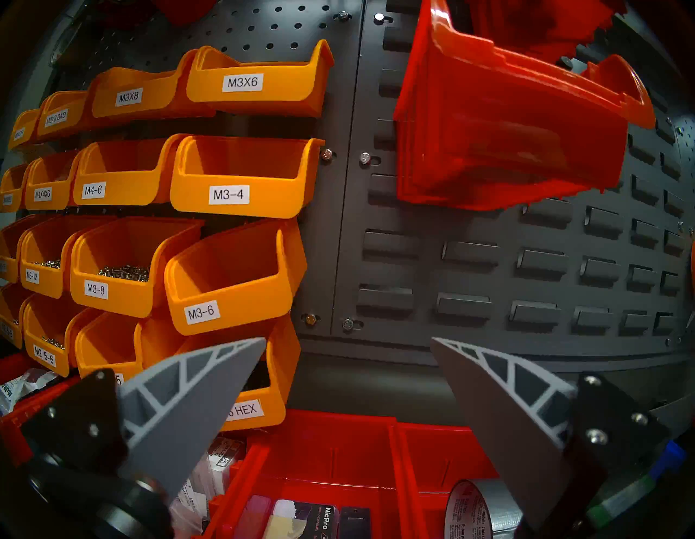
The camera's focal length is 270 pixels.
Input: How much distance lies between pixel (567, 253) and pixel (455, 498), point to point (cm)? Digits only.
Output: 24.0
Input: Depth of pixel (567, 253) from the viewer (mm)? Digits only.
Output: 231
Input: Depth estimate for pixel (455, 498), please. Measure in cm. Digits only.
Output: 17.3
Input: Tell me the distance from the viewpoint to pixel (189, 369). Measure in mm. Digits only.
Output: 77
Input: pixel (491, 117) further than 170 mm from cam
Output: no
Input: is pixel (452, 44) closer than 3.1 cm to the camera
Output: no
